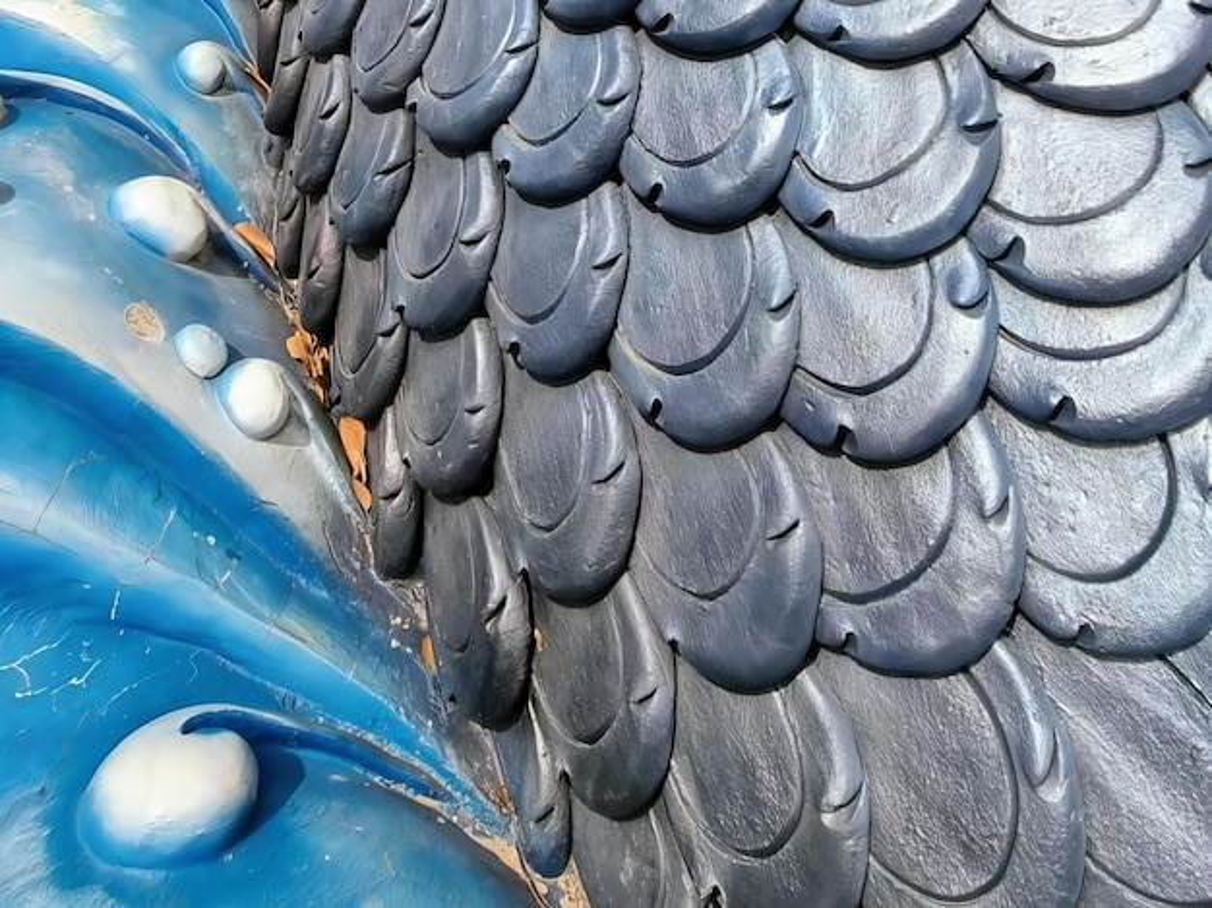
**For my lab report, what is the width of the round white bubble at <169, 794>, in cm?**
I'd put it at 12.7 cm.

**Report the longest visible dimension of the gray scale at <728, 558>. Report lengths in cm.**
Around 17.9 cm long.

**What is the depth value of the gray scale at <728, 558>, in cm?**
Estimated at 105.7 cm.

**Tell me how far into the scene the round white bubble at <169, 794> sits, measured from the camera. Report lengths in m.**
It's roughly 1.144 m from the lens.

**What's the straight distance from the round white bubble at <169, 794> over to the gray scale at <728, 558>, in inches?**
roughly 16.3 in

